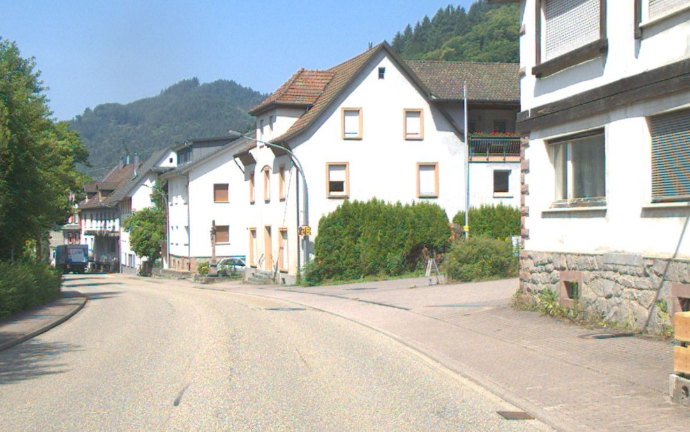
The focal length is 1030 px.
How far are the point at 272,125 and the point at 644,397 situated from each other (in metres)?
48.1

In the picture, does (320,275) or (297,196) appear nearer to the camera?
(320,275)

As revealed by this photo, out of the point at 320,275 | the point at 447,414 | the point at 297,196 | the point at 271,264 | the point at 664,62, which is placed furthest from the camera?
the point at 271,264

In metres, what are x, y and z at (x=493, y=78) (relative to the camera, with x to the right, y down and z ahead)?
(8.37, -7.36, 58.63)

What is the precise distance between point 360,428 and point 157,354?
7.52 meters

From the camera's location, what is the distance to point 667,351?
46.5 ft

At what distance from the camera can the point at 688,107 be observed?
51.1 feet

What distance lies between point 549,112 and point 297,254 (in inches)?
1300

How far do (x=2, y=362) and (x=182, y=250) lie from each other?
63.5m

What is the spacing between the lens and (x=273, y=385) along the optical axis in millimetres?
12216

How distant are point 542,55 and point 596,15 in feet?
7.71

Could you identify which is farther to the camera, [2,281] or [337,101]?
[337,101]

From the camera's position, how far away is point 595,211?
61.3ft

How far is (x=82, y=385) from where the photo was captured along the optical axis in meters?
12.6

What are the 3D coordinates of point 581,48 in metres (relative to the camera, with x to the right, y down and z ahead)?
(4.28, -2.88, 18.82)

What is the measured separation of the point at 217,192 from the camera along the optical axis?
77.0 metres

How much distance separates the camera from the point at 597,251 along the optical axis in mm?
18559

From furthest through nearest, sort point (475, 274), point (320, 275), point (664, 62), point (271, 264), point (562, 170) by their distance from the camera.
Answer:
point (271, 264)
point (320, 275)
point (475, 274)
point (562, 170)
point (664, 62)

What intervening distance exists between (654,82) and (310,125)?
123 ft

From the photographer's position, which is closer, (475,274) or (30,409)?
(30,409)

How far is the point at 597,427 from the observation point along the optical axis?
9121mm

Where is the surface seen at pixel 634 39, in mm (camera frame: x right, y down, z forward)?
(4733, -2740, 17073)

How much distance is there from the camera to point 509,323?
19.9 m
